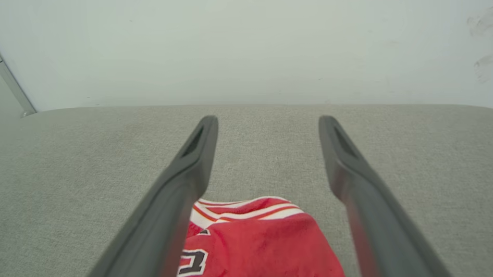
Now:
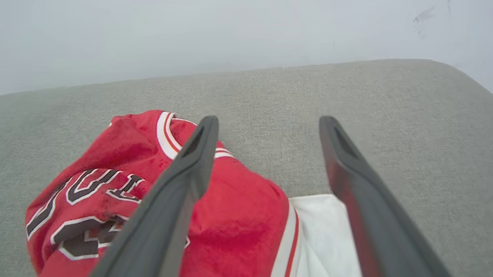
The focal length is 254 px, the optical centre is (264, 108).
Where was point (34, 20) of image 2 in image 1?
[111, 43]
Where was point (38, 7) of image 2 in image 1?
[116, 32]
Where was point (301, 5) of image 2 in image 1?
[358, 44]
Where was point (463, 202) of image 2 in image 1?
out of view
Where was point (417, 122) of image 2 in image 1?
[486, 179]
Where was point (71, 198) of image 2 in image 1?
hidden
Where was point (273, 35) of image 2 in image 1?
[327, 70]
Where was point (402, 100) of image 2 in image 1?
[468, 153]
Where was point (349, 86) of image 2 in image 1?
[412, 133]
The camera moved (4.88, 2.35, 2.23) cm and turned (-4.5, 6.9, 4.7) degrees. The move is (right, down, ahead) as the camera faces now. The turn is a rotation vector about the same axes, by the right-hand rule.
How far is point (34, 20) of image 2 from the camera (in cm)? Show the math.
Same point in image 1: (111, 43)
Lens distortion: too large to triangulate
Depth ≈ 60.6 cm
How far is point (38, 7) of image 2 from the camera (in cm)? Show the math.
Same point in image 1: (116, 32)
Lens distortion: too large to triangulate
Depth ≈ 58.7 cm
